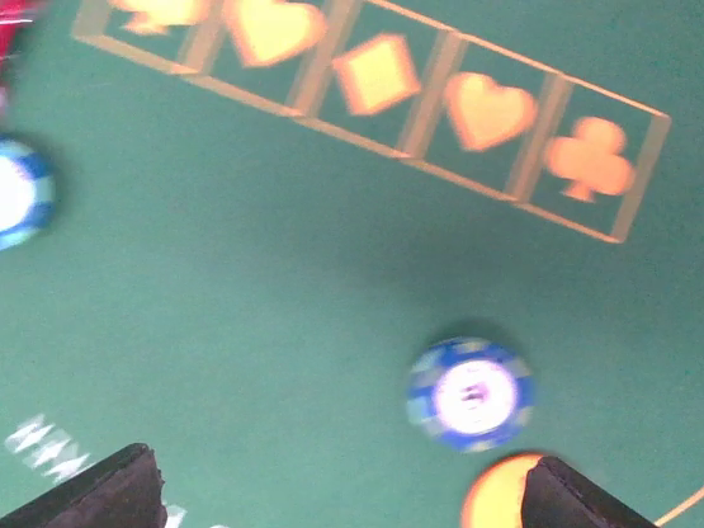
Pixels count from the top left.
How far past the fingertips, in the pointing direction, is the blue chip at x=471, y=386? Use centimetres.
The blue chip at x=471, y=386 is 7.9 cm ahead.
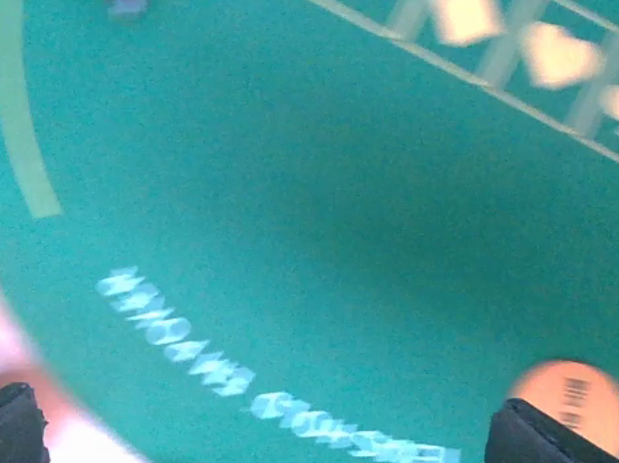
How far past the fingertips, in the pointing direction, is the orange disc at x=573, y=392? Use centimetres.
The orange disc at x=573, y=392 is 9.9 cm ahead.
